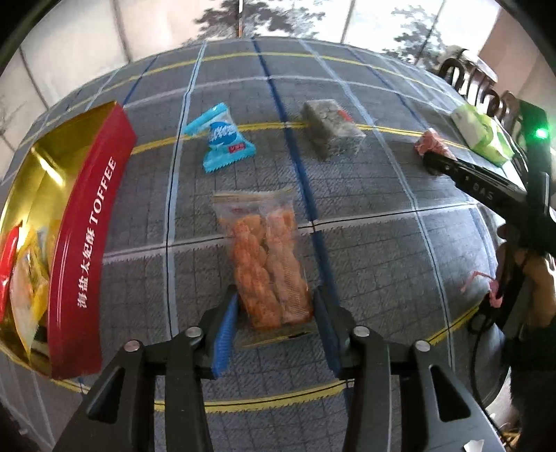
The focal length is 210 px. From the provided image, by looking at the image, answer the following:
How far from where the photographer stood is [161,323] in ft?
0.379

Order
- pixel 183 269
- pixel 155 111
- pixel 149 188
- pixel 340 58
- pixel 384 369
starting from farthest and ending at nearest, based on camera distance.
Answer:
pixel 340 58
pixel 155 111
pixel 149 188
pixel 183 269
pixel 384 369

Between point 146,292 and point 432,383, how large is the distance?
16.0 centimetres

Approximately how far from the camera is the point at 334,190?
16.3 centimetres

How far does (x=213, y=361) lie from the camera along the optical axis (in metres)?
0.063

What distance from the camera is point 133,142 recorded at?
0.168m

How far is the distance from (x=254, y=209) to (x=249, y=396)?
0.382 ft

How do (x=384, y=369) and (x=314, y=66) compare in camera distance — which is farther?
(x=314, y=66)

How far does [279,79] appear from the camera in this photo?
226 mm

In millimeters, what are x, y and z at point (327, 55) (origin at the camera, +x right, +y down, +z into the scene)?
(96, -343, 289)

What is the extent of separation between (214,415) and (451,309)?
0.659ft

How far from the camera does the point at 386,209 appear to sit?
161 mm

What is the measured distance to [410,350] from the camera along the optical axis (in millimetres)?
63

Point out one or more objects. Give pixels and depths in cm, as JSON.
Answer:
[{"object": "red label", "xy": [345, 116], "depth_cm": 16.5}, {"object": "blue wrapped candy", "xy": [224, 137], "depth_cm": 14.9}]

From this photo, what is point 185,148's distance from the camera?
0.169 meters

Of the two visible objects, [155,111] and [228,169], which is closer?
[228,169]

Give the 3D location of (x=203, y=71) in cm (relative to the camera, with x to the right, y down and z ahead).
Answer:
(-10.9, -24.4, 23.2)

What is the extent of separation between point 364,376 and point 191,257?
12.1 cm
